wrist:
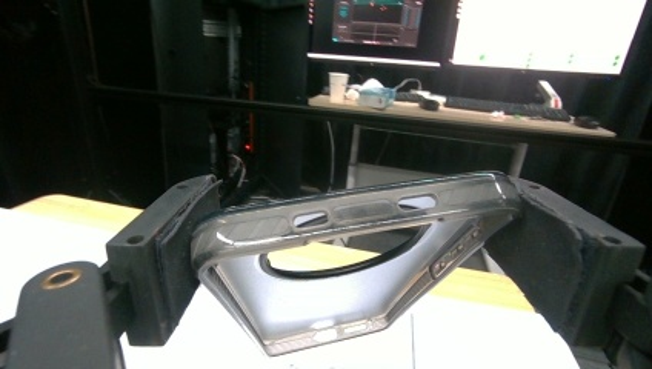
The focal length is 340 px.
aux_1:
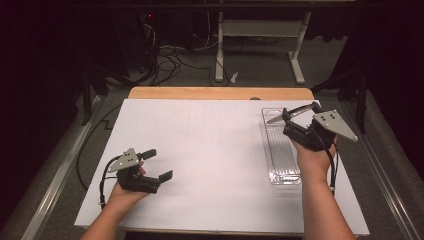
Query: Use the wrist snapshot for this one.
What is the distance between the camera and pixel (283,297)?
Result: about 12.1 cm
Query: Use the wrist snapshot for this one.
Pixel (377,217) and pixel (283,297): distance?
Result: about 6.1 cm
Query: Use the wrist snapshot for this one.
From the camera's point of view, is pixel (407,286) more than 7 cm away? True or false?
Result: true
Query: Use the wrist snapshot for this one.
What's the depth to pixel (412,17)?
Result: about 142.8 cm
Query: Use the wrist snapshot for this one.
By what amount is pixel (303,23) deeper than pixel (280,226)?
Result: about 149.5 cm
